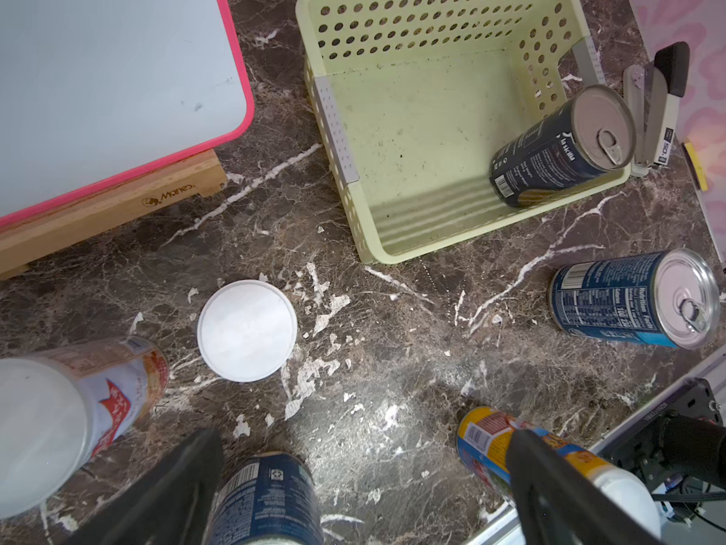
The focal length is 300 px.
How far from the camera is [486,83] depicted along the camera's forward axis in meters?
0.373

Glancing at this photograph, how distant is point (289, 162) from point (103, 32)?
0.520 ft

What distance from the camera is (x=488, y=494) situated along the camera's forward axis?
0.330 m

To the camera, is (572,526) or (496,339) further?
(496,339)

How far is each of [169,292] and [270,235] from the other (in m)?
0.098

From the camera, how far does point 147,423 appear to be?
25.6 centimetres

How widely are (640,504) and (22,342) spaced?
0.464 meters

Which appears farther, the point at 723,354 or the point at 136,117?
the point at 723,354

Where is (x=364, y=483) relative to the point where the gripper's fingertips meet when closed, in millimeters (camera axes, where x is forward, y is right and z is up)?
(202, 1, -142)

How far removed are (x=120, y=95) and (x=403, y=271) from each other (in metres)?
0.257

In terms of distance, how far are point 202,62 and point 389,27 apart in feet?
0.623

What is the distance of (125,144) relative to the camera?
20.6 centimetres

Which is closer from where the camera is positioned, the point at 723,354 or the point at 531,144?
the point at 531,144

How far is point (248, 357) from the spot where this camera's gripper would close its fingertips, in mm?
140

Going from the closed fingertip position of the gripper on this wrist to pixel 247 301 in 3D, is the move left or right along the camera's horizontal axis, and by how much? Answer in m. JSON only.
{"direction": "left", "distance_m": 0.081}

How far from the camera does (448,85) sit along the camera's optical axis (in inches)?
14.11

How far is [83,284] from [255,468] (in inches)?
7.87

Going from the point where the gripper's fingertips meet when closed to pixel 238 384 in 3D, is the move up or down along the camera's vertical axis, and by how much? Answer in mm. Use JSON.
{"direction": "down", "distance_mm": 44}

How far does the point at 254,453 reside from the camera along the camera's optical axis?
0.903 feet

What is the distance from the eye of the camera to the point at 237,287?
214 mm

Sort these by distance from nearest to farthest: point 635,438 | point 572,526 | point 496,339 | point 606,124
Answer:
point 572,526, point 606,124, point 496,339, point 635,438

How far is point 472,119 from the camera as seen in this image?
36.4 centimetres

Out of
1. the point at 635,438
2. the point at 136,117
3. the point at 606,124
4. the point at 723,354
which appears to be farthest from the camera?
the point at 723,354

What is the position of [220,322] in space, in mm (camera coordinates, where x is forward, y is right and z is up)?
(208, -97, -32)

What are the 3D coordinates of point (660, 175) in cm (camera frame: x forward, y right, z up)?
(44.6, 43.7, 13.3)

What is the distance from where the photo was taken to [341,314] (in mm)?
306

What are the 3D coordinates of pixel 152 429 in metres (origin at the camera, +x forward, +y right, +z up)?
(0.257, -0.177, -0.123)
